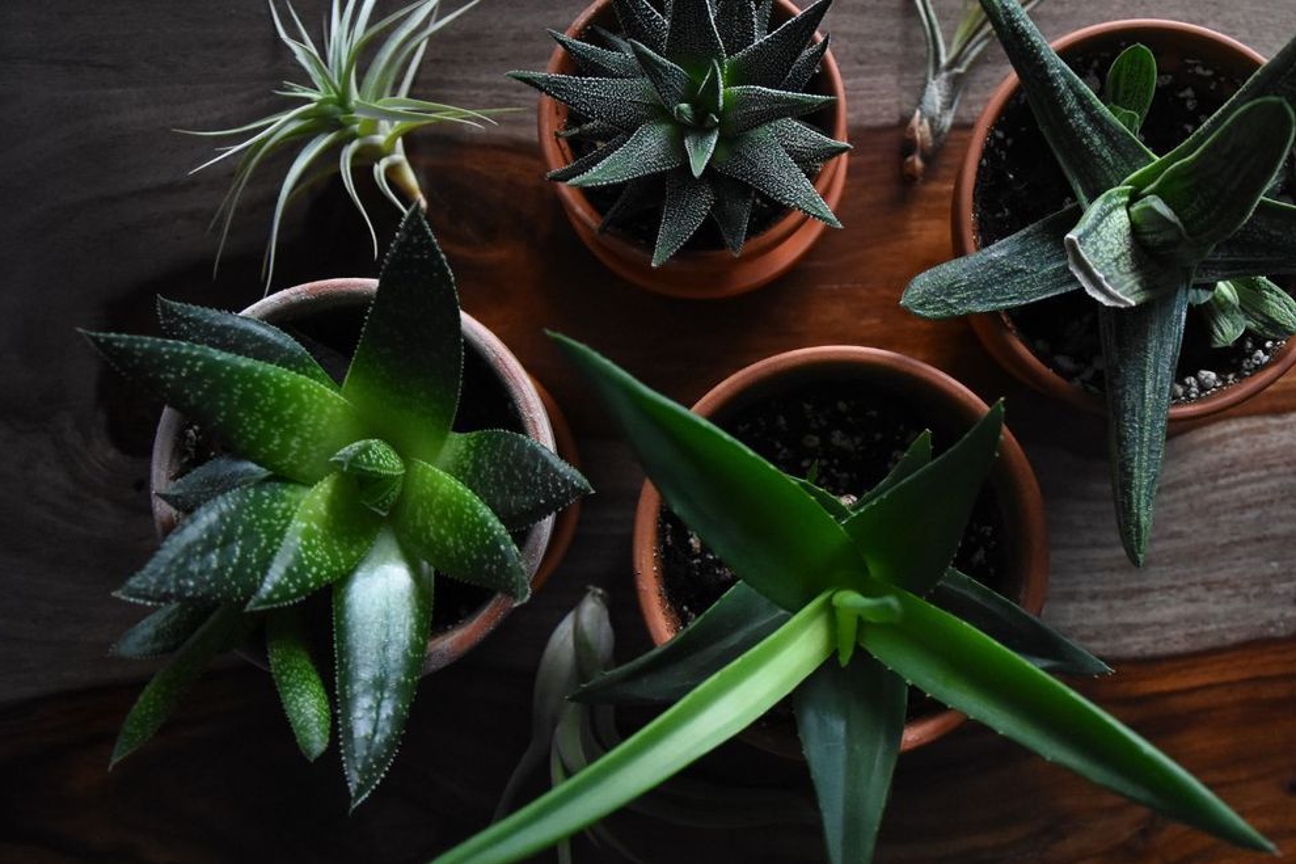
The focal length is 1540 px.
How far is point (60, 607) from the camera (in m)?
0.570
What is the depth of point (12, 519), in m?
0.570
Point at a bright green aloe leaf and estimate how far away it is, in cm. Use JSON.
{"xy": [628, 763], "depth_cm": 32.6}
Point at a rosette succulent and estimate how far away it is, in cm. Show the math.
Position in the image: (329, 508)
Opposite edges: (299, 745), (414, 210)
Size in pixels = √((414 - 299)² + (745 - 210)²) = 547 px
Physical size ≈ 14.8 cm
Depth = focal length × physical size / size in pixels = 1540 × 14.8 / 547 = 41.7 cm
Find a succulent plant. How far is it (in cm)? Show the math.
Position in the image: (818, 652)
Opposite edges: (590, 686), (1100, 665)
Size in pixels = √((1100 - 590)² + (686 - 665)²) = 510 px
Physical size ≈ 12.4 cm
Depth = focal length × physical size / size in pixels = 1540 × 12.4 / 510 = 37.4 cm
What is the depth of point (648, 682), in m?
0.412
